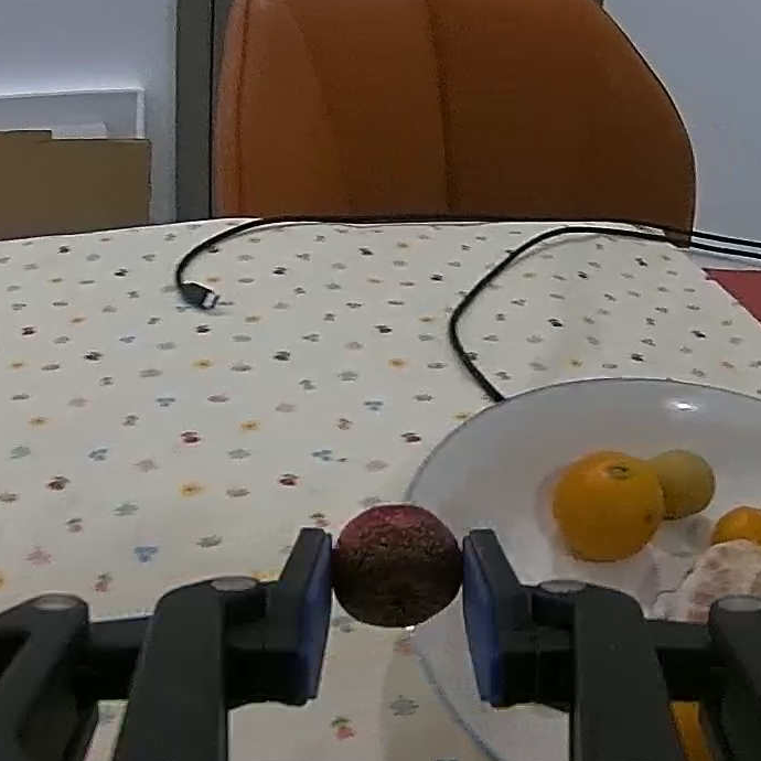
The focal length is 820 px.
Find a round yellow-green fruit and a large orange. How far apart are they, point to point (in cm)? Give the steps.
Round yellow-green fruit: pixel (688, 482), depth ~ 28.8 cm
Large orange: pixel (609, 496), depth ~ 26.5 cm
Gap in the image plane ~ 3.7 cm
Depth gap = 28.8 - 26.5 = 2.3 cm
Total distance = sqrt(gap in the image plane**2 + depth gap**2) = sqrt(3.7**2 + 2.3**2) = 4.4 cm
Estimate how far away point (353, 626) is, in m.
0.251
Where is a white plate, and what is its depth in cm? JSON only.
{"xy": [486, 477], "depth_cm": 27.9}
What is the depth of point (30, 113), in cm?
149.3
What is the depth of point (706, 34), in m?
1.310
